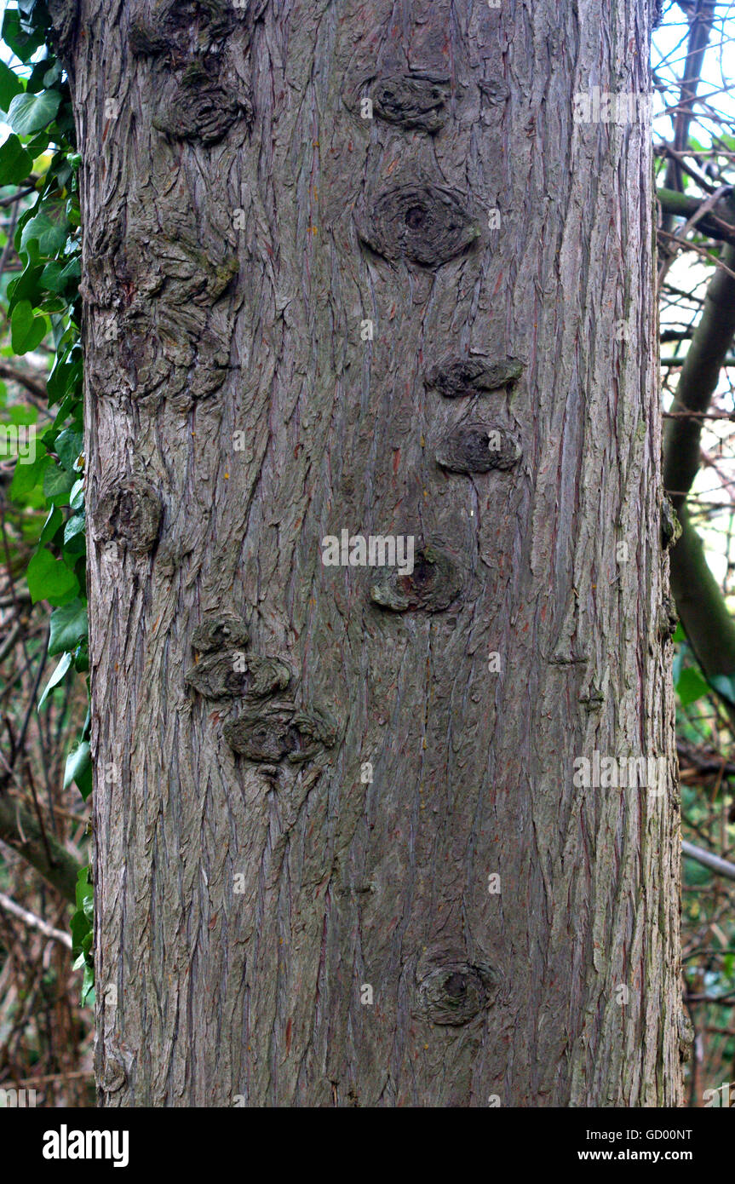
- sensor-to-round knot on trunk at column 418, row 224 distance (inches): 36.1
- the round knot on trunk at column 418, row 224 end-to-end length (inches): 3.9
